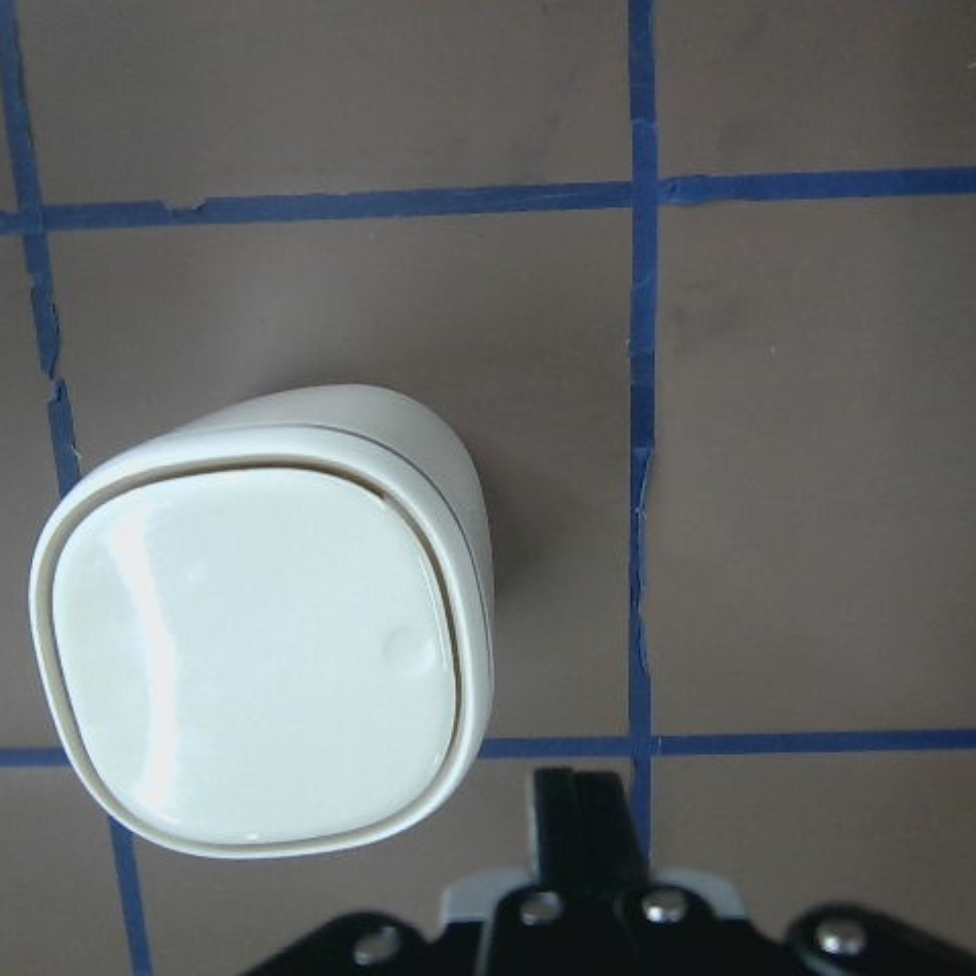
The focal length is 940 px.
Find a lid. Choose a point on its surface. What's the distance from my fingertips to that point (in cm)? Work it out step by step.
Where the fingertips would meet: pixel (576, 835), depth ~ 16.0 cm
Lid: pixel (253, 621), depth ~ 26.8 cm
Ahead = object depth - fingertip depth = 26.8 - 16.0 = 10.8 cm
Right of the fingertips ~ -8.5 cm
Down from the fingertips ~ -2.0 cm
Straight-line distance = sqrt(ahead**2 + right**2 + down**2) = sqrt(10.8**2 + (-8.5)**2 + (-2.0)**2) = 13.9 cm
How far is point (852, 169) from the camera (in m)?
0.364
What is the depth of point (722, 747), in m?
0.428
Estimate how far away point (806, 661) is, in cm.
41.7
